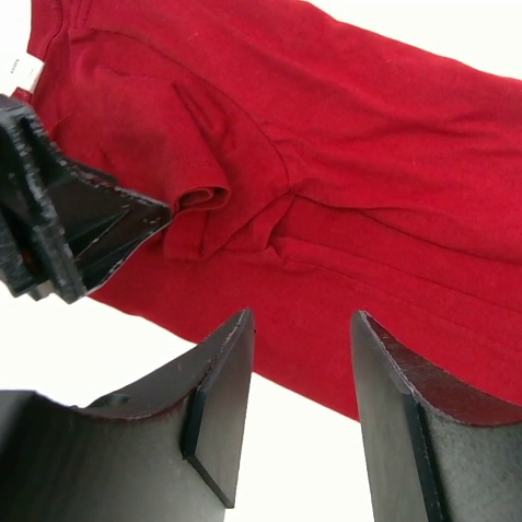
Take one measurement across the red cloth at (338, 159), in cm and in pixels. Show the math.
Real size ≈ 27.2 cm
Endpoints: (338, 22), (338, 410)
Size in pixels = 410 − 22 = 388 px
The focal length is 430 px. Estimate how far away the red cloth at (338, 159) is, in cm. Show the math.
Depth = focal length × real size ÷ size in pixels = 430 × 27.2 ÷ 388 = 30.1 cm
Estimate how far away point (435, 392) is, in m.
0.08
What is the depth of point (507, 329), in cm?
28.2
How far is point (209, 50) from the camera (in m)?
0.31
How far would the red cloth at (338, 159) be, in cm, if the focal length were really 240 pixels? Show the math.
Depth = focal length × real size ÷ size in pixels = 240 × 27.2 ÷ 388 = 16.8 cm
